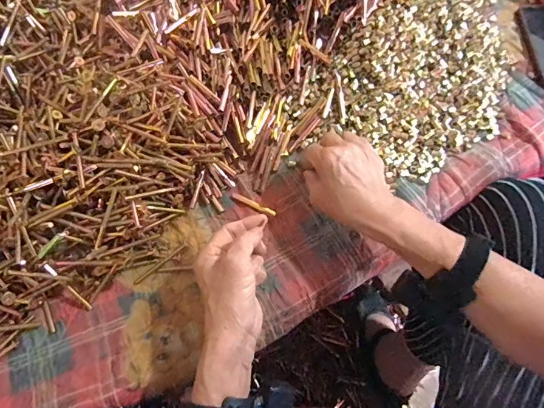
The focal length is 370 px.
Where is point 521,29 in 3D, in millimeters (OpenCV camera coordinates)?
(372, -261, 580)

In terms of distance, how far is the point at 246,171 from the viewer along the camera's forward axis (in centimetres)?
47.3

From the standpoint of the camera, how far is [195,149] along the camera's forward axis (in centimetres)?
43.7

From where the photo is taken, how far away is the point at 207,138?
1.491ft

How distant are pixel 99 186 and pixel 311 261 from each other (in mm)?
248

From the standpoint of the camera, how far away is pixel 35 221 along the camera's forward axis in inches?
15.30

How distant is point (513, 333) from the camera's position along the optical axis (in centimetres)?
32.5

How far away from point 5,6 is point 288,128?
0.43m

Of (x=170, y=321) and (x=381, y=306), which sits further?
(x=381, y=306)

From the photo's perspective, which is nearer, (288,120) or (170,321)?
(170,321)

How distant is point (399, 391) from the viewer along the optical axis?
0.65 meters

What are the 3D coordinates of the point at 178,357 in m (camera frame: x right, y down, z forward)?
(-0.096, 0.157, 0.379)

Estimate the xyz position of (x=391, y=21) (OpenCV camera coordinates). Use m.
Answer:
(0.156, -0.238, 0.497)

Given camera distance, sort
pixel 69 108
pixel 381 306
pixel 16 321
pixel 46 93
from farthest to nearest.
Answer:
pixel 381 306 → pixel 46 93 → pixel 69 108 → pixel 16 321

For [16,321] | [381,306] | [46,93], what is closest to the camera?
[16,321]

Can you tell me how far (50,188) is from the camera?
0.40 meters

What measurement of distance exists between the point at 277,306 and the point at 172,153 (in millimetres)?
211

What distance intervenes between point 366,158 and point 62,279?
345 millimetres

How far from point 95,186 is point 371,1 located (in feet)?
1.38

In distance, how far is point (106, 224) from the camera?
1.301 feet

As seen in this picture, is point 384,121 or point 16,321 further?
point 384,121

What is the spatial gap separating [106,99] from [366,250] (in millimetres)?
341

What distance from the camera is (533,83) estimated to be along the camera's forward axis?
1.736ft
